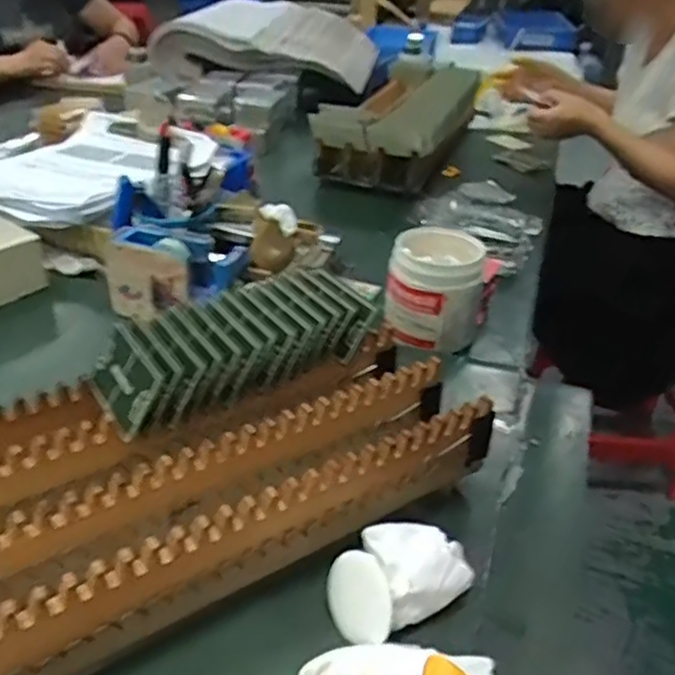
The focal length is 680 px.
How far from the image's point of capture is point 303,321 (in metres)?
0.490

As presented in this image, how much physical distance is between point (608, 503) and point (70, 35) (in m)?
1.692

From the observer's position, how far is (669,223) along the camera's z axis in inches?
48.80

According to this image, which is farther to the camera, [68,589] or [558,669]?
[558,669]

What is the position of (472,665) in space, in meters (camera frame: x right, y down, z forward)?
(0.077, 0.187, 0.389)

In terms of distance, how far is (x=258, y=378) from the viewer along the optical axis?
48.0cm

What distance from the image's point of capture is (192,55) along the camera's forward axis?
1385mm

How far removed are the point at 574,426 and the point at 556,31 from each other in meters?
1.566

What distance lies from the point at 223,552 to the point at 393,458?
121 mm

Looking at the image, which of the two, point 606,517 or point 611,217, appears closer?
point 611,217

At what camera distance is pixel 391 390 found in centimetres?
49.0

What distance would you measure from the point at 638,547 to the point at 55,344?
1306mm

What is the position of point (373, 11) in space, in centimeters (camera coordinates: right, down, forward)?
(10.3, -93.4, 195.6)

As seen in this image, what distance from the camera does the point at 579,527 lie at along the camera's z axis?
1.490m

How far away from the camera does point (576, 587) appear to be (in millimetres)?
1355

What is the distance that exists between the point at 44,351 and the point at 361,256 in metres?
0.409

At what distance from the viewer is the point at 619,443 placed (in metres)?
1.633

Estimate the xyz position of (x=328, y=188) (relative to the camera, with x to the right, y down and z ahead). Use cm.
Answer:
(-1.5, -23.6, 108.2)

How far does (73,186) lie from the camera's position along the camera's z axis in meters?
0.798

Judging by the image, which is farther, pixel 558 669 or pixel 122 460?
pixel 558 669

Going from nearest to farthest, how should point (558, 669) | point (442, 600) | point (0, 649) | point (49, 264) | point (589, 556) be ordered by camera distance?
point (0, 649) → point (442, 600) → point (49, 264) → point (558, 669) → point (589, 556)

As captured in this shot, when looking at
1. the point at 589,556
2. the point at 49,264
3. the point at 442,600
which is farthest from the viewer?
the point at 589,556

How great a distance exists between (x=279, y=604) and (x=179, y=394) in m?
0.144
